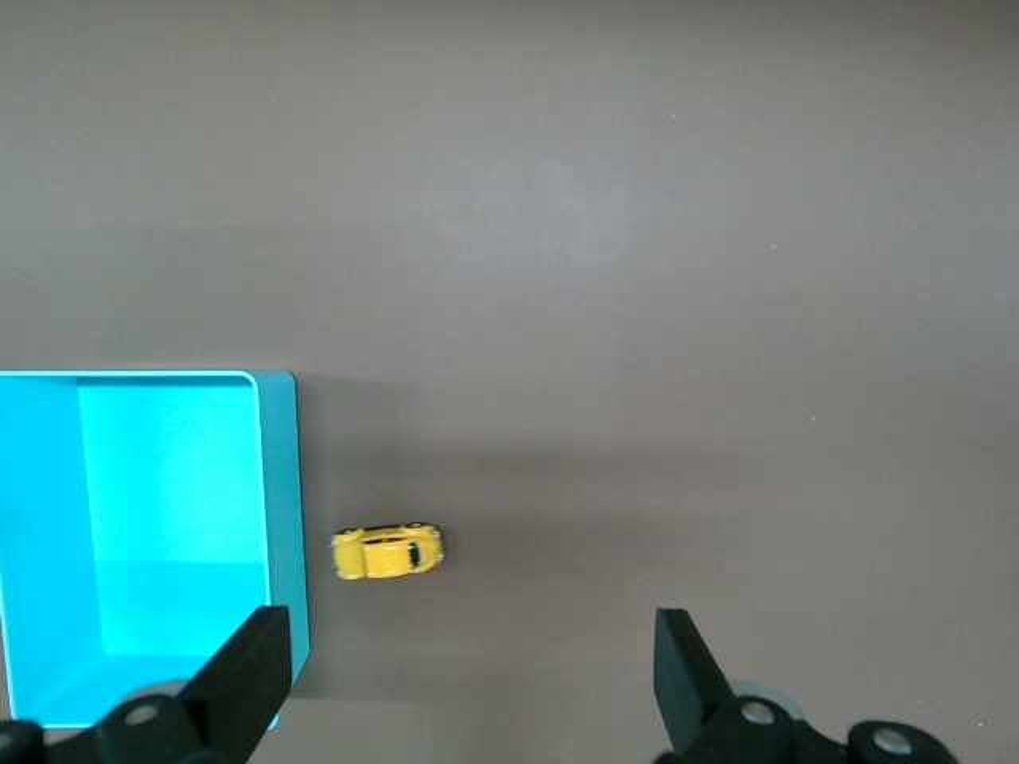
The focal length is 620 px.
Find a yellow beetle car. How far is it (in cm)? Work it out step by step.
Pixel: (387, 551)
Edge pixels: (333, 557), (443, 546)
Size in pixels = √((443 - 333)² + (557 - 546)²) = 111 px
Actual size ≈ 10.1 cm
Distance from the camera = focal length × actual size / size in pixels = 620 × 10.1 / 111 = 56.4 cm
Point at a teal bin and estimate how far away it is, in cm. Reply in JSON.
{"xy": [279, 526], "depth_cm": 55.5}
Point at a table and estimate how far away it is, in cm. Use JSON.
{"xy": [637, 239], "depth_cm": 56.9}
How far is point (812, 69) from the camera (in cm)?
54.1
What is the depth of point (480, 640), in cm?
63.6
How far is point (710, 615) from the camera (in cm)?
62.2
